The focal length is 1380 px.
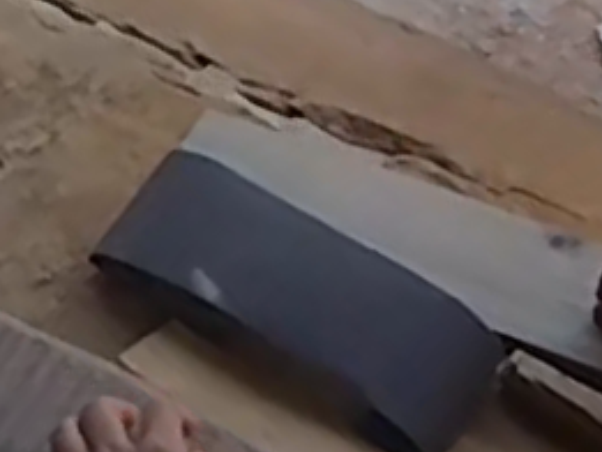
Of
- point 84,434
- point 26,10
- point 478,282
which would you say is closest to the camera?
point 84,434

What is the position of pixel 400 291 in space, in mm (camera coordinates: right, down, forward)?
(64, 43, 895)

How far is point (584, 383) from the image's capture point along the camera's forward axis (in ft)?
2.877

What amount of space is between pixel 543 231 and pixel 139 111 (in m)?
0.315

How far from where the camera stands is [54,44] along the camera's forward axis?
3.633ft

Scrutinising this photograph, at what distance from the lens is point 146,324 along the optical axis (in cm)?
93.0

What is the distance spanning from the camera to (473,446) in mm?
880

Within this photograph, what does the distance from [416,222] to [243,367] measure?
0.162 metres

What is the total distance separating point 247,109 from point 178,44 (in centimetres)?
8.9

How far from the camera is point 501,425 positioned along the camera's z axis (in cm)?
88.4

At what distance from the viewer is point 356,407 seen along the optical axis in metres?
0.863

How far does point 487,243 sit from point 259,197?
0.165m

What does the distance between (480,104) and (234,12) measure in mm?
215

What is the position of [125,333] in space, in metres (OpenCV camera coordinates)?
(-0.119, 0.073, 0.930)

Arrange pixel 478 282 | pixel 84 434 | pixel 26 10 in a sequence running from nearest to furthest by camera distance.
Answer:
1. pixel 84 434
2. pixel 478 282
3. pixel 26 10

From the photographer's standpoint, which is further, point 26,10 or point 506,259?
point 26,10

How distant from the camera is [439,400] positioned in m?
0.884

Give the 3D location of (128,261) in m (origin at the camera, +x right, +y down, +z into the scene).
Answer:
(-0.115, 0.024, 0.915)

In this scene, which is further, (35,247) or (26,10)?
(26,10)

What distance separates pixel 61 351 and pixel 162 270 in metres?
0.174

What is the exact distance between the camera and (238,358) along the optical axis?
901mm

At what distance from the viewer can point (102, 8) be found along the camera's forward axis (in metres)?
1.127
